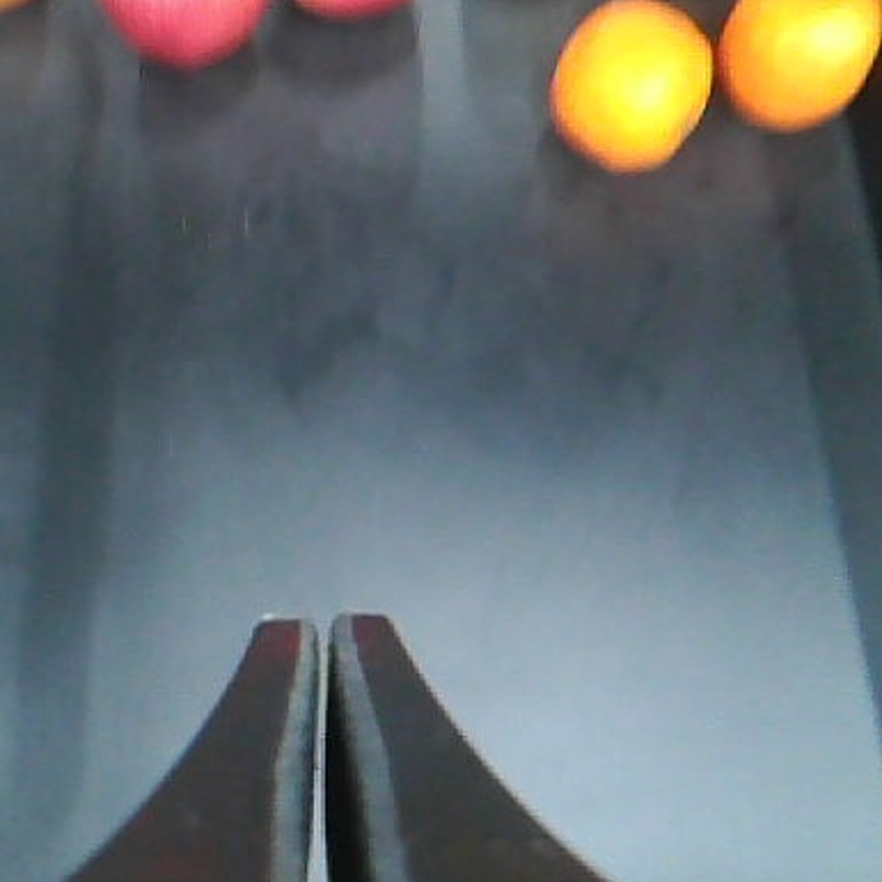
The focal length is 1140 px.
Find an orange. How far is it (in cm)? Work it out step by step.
Location: (807, 24)
Opposite edges: (733, 6), (866, 73)
Span in the image = √((866 - 733)² + (73 - 6)²) = 149 px
True span ≈ 7.1 cm
Depth = focal length × true span / span in the image = 1140 × 7.1 / 149 = 54.3 cm
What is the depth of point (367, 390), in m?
0.539
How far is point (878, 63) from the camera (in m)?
0.559
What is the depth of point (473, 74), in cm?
61.1
